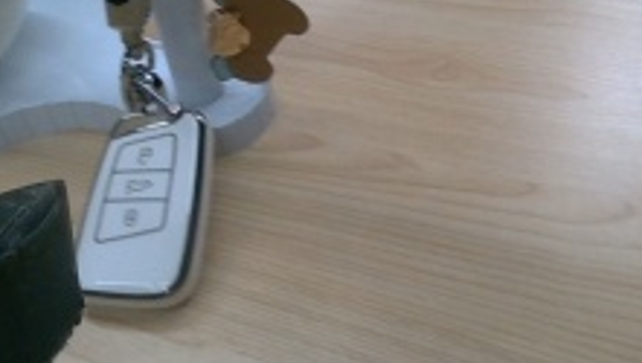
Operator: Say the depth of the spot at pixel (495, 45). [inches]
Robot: around 11.3 in
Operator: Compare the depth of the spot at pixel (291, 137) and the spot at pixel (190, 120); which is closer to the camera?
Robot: the spot at pixel (190, 120)
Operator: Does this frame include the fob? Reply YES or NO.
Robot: YES
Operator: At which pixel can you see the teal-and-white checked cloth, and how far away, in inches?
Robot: not in the image
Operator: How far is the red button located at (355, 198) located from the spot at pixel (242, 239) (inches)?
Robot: not in view
